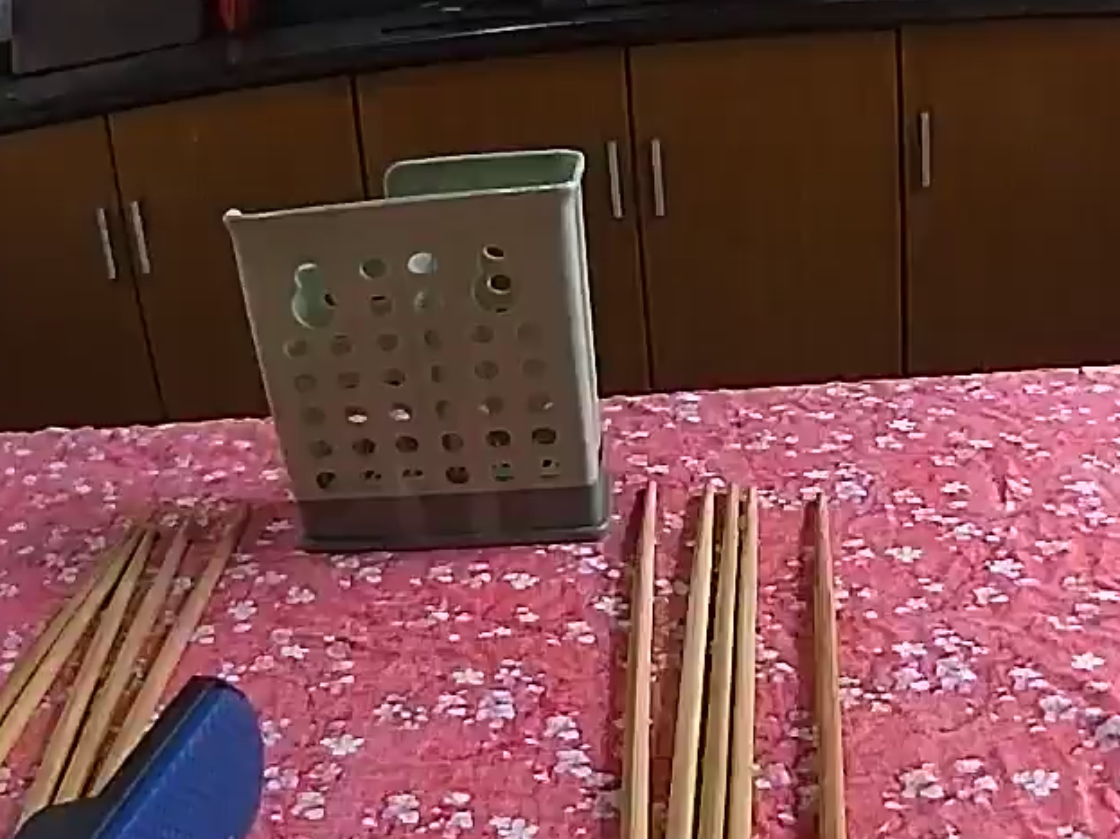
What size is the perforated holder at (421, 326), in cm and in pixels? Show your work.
Physical span ≈ 15.7 cm
Opposite edges: (403, 162), (431, 545)
Span in pixels = √((431 − 403)² + (545 − 162)²) = 384 px
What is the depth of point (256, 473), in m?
0.507
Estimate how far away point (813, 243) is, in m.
1.602
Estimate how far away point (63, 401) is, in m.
1.544
